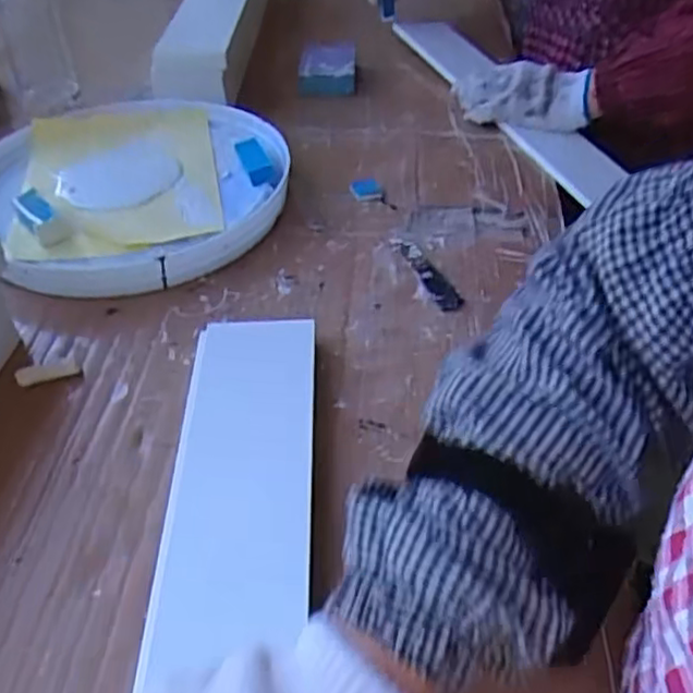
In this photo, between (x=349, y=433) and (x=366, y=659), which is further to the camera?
(x=349, y=433)

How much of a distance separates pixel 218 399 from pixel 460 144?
18.21 inches

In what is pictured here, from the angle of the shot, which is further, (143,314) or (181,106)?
(181,106)

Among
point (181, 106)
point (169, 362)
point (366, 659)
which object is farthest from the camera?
point (181, 106)

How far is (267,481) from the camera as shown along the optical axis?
20.16 inches

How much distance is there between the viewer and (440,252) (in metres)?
0.654

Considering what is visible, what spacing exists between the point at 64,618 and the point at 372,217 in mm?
438

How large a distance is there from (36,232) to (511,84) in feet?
1.800

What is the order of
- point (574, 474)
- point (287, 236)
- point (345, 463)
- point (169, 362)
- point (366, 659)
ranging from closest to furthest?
point (366, 659) < point (574, 474) < point (345, 463) < point (169, 362) < point (287, 236)

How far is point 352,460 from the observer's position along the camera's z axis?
49.2 centimetres

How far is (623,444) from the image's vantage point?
0.320 m

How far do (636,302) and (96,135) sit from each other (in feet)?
2.198

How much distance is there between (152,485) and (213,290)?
20.4 cm

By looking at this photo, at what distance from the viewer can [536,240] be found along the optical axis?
67.8 cm

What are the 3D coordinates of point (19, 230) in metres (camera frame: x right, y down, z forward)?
(-0.291, -0.103, 0.649)

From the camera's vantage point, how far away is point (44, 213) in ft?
2.122

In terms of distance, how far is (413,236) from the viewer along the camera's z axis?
0.677 metres

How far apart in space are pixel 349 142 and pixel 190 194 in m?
0.215

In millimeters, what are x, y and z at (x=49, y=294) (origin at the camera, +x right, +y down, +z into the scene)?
(-251, -44, 617)

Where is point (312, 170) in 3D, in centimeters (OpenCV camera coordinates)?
(-3.8, -19.5, 81.4)

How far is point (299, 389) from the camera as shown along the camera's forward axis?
1.752 feet

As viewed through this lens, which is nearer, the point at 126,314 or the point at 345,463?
the point at 345,463

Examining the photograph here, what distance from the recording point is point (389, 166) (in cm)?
77.4
